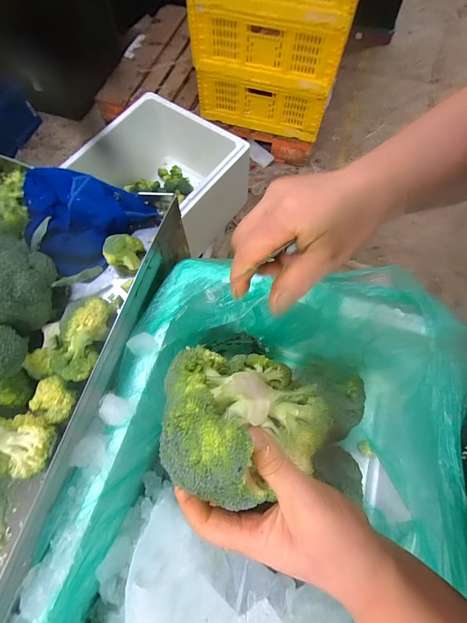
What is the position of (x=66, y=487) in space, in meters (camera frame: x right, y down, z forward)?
(-0.172, 0.182, 0.299)

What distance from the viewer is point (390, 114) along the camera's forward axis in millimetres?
2041

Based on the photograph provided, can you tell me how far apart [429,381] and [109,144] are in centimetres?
123.5

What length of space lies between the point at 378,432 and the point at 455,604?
0.326m

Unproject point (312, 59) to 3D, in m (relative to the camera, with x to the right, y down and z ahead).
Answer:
(0.348, -1.111, 1.274)

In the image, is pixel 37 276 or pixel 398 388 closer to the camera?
pixel 37 276

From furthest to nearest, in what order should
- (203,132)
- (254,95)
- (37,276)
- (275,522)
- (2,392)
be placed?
(254,95), (203,132), (37,276), (2,392), (275,522)

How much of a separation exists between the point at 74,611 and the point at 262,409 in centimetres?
32.5

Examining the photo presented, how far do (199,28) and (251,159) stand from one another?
2.044 feet

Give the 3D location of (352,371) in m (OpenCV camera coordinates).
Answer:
(0.228, 0.115, 0.554)

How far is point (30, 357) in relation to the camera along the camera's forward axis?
1.037 ft

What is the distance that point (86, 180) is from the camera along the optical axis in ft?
1.326

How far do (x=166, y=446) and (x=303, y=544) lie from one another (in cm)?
10.4

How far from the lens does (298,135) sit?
1564 millimetres

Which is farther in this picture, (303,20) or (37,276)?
(303,20)

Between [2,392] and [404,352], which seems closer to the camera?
[2,392]

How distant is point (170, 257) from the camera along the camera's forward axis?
0.428 metres

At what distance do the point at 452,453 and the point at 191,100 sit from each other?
2.260 m

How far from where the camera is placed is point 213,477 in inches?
6.39

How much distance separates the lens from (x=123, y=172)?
4.000 feet

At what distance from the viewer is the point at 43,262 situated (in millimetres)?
341

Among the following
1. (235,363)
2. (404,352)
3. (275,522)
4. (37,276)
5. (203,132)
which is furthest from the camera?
(203,132)

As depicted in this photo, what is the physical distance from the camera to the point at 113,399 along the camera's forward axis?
0.321m
